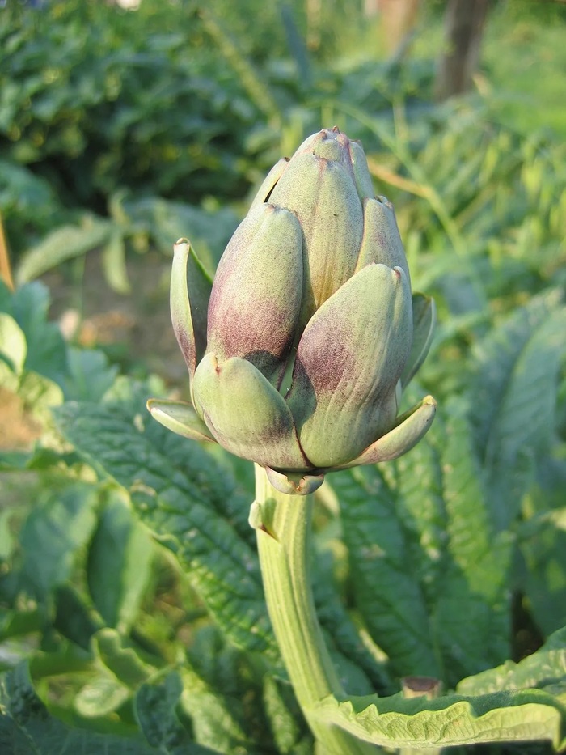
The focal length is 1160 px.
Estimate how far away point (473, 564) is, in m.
0.444
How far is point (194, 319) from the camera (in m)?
0.340
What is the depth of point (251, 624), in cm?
40.3
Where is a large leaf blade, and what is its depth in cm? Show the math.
Position in the image: (178, 514)
Edges: (73, 402), (275, 655)
Span in the image = √((275 − 73)² + (655 − 402)²) = 324 px
Physical span ≈ 11.4 cm
Distance from the camera = focal length × physical span ÷ span in the image = 1160 × 11.4 ÷ 324 = 40.8 cm
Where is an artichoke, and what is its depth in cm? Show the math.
Position in the image: (303, 324)
Edges: (284, 489), (329, 130)
Span in the image = √((329 − 284)² + (489 − 130)²) = 362 px
Physical span ≈ 9.8 cm
Distance from the camera = focal length × physical span ÷ span in the image = 1160 × 9.8 ÷ 362 = 31.4 cm
